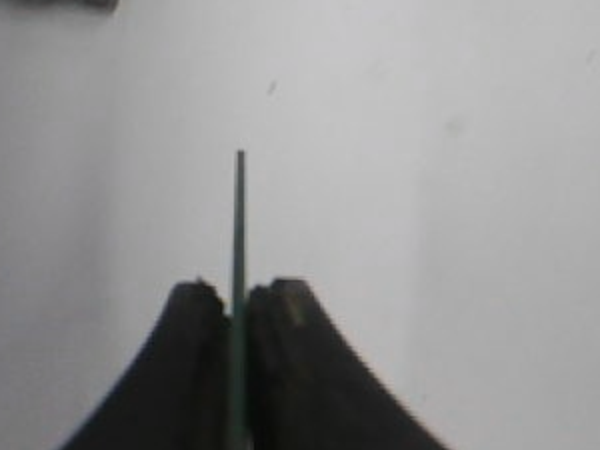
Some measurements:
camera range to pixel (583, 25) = 306 mm
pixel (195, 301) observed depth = 115 mm
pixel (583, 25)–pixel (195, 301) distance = 227 mm
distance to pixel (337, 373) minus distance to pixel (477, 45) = -206 mm
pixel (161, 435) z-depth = 84 mm
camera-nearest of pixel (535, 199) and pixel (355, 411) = Pixel (355, 411)
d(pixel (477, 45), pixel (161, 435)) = 239 mm
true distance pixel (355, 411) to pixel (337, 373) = 8 mm
